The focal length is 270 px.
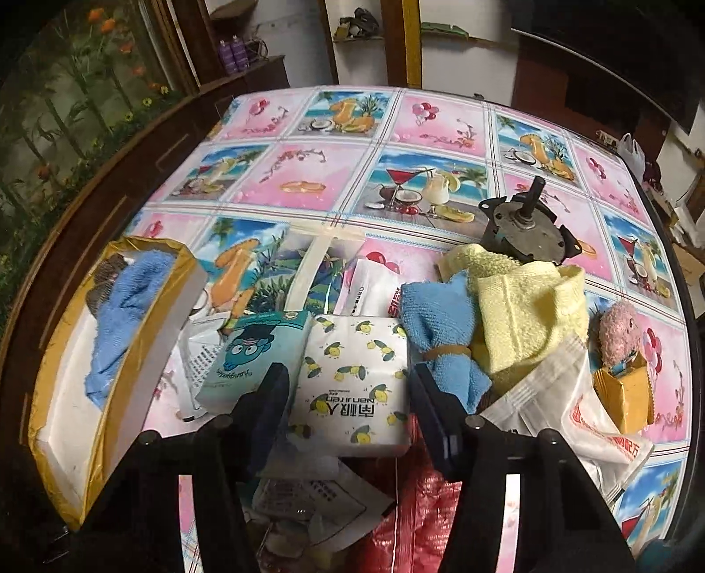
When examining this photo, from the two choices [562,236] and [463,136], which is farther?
[463,136]

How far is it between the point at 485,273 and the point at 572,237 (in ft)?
0.258

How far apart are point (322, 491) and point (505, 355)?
11.4 cm

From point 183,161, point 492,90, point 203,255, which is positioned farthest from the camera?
point 492,90

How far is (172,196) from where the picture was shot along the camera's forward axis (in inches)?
12.38

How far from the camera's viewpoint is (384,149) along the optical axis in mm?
299

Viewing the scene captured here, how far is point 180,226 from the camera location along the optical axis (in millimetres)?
272

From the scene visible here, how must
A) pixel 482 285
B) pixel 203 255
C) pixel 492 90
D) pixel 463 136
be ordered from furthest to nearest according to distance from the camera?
pixel 492 90 > pixel 463 136 > pixel 203 255 > pixel 482 285

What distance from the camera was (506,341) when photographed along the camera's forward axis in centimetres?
11.4

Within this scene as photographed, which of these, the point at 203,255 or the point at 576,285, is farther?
the point at 203,255

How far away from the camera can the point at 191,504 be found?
119 mm

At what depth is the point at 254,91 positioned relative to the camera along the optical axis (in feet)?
3.525

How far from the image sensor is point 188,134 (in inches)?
37.25

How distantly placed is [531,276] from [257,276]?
195 millimetres

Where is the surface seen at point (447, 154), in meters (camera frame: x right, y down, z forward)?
(0.114, -0.159, 0.285)

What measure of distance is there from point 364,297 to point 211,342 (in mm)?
110

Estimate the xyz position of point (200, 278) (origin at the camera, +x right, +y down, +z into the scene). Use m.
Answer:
(-0.132, -0.008, 0.211)

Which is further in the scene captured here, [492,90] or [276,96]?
[492,90]

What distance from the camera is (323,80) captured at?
1.243 m

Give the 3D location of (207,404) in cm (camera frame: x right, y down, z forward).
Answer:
(-7.7, 6.3, 12.1)

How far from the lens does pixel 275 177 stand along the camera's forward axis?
29.0 centimetres

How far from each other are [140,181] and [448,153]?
1117 millimetres

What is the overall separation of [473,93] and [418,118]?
1177mm
